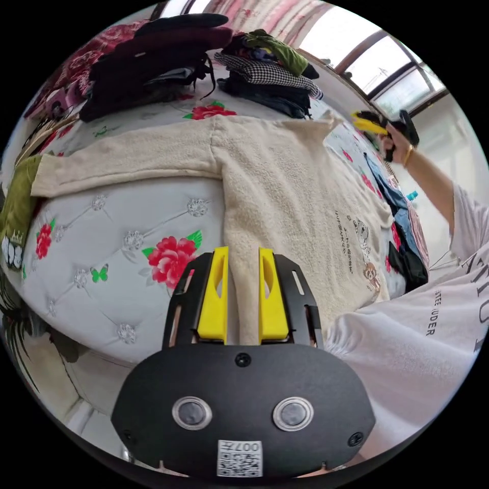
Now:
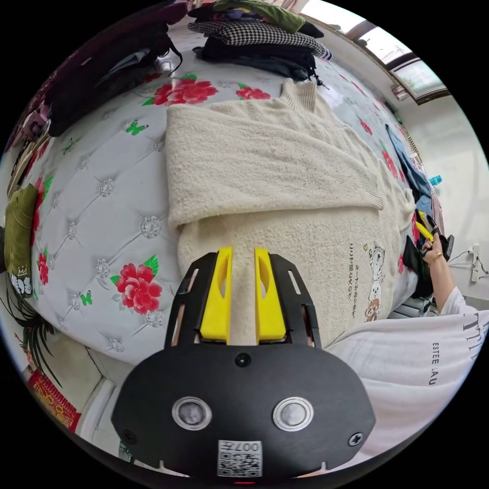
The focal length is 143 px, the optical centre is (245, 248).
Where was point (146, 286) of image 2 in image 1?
[186, 258]
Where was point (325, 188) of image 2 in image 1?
[323, 196]
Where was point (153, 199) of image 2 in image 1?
[201, 186]
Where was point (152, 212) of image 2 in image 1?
[199, 196]
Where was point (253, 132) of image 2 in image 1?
[274, 154]
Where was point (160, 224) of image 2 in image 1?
[207, 206]
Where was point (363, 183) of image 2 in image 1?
[349, 195]
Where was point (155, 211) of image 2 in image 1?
[202, 195]
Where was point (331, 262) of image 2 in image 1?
[335, 248]
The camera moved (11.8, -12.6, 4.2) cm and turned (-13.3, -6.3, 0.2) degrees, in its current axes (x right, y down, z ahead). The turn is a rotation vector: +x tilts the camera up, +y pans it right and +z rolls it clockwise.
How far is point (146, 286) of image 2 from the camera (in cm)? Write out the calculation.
Match in image 1: (186, 258)
Lens distortion: too large to triangulate
Estimated depth ≈ 25.8 cm
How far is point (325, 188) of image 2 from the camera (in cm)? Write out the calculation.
Match in image 1: (323, 196)
Lens distortion: too large to triangulate
Estimated depth ≈ 31.8 cm
